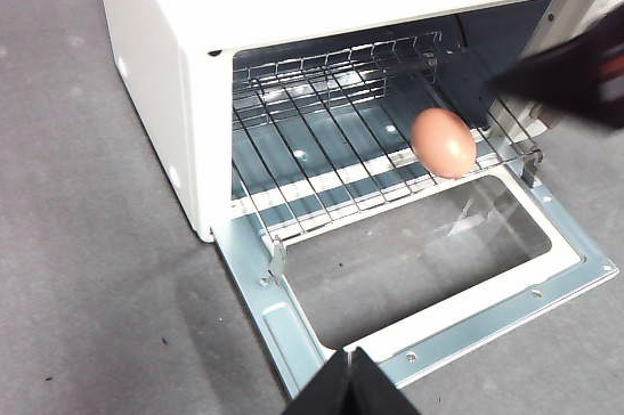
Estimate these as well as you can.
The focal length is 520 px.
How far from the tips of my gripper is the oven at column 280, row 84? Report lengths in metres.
0.431 m
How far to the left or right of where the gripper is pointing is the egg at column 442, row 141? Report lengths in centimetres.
right: 7.0 cm
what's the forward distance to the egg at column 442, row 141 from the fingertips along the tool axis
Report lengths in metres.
0.301 m
